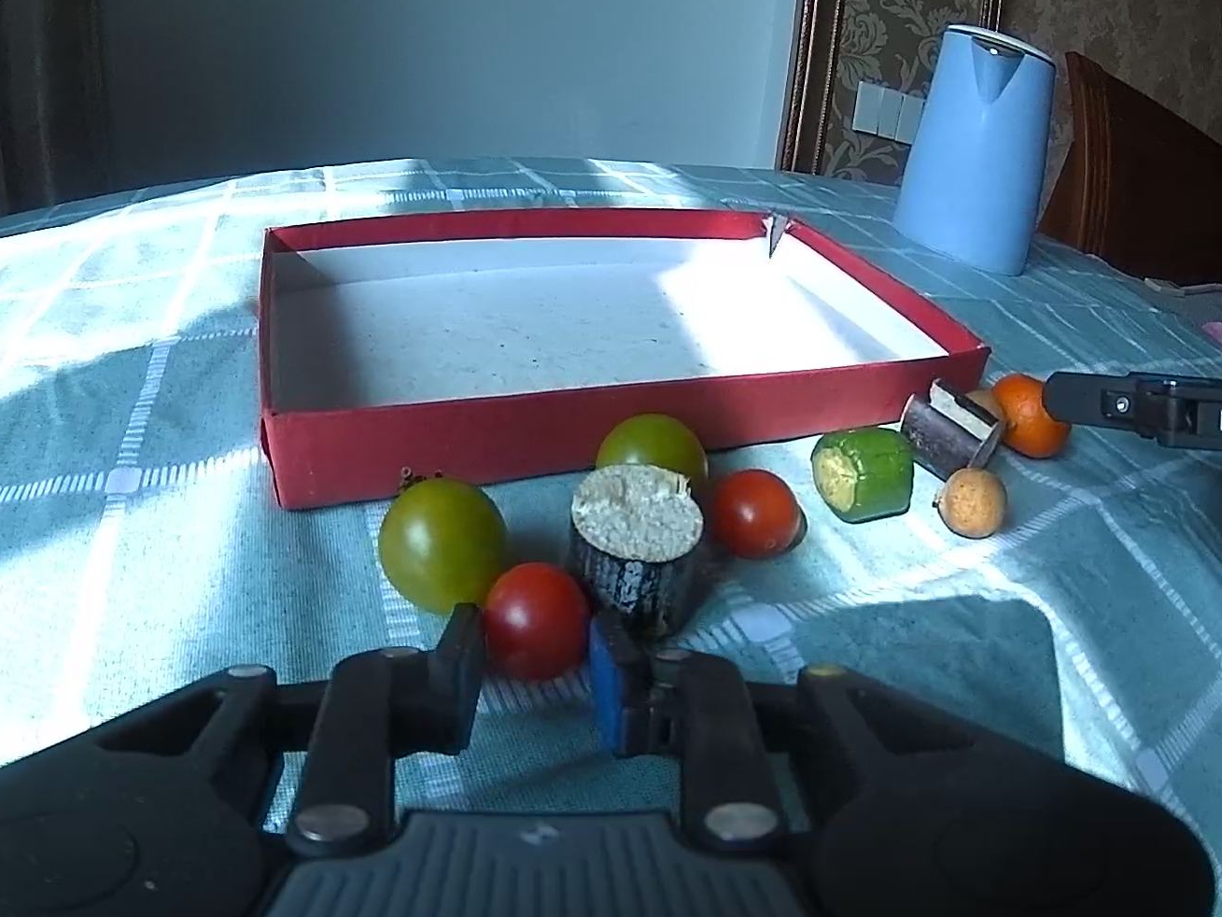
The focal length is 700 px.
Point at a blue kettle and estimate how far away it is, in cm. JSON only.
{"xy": [974, 146], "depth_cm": 50.7}
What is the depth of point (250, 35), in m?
0.973
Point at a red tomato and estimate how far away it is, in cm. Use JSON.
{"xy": [534, 619], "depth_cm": 13.9}
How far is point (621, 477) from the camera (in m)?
0.175
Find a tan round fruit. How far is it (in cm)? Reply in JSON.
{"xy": [974, 502], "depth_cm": 21.0}
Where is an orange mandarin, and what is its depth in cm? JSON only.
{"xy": [1030, 414], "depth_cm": 25.7}
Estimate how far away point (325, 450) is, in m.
0.196
